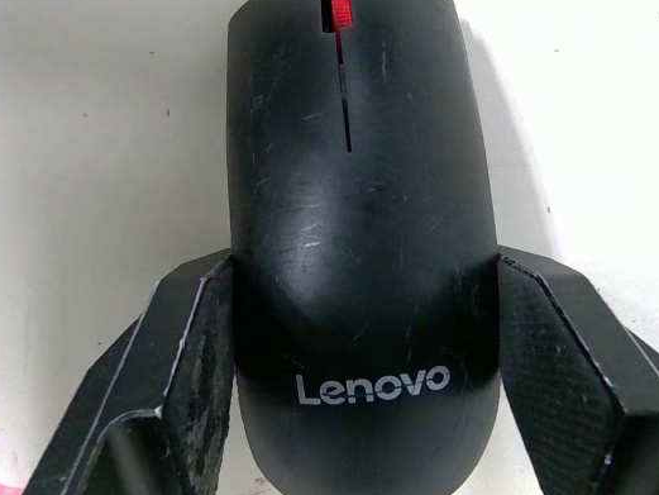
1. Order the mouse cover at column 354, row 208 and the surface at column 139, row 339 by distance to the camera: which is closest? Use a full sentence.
Between the mouse cover at column 354, row 208 and the surface at column 139, row 339, the lens is nearest to the surface at column 139, row 339.
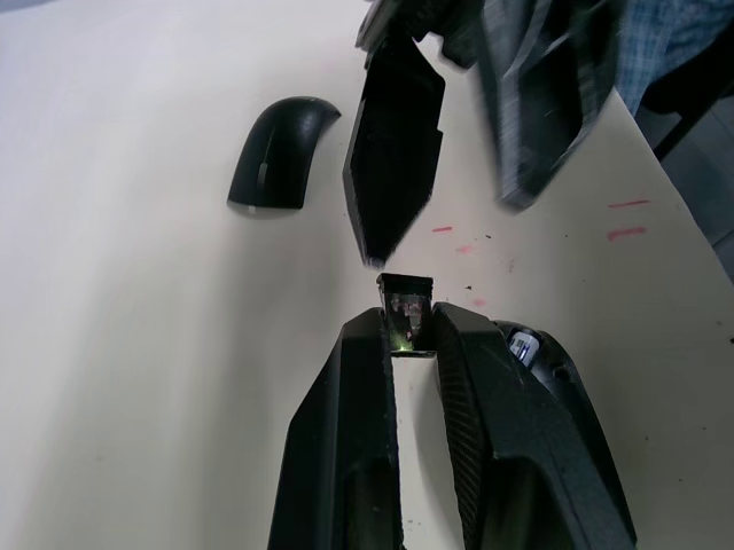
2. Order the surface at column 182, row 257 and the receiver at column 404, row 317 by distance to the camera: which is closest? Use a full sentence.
Between the surface at column 182, row 257 and the receiver at column 404, row 317, the lens is nearest to the receiver at column 404, row 317.
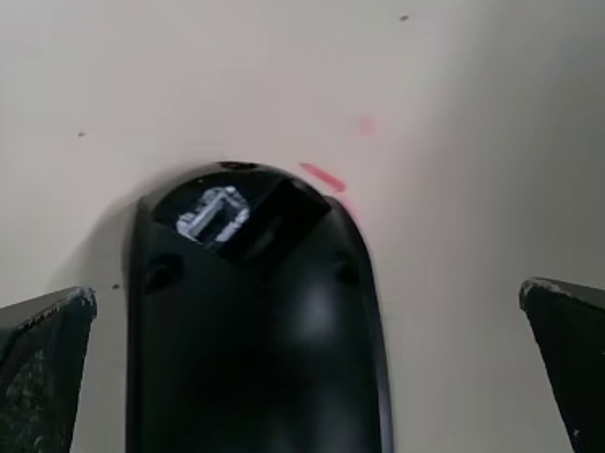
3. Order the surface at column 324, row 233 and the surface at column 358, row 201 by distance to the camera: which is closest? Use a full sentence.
Between the surface at column 324, row 233 and the surface at column 358, row 201, the lens is nearest to the surface at column 324, row 233.
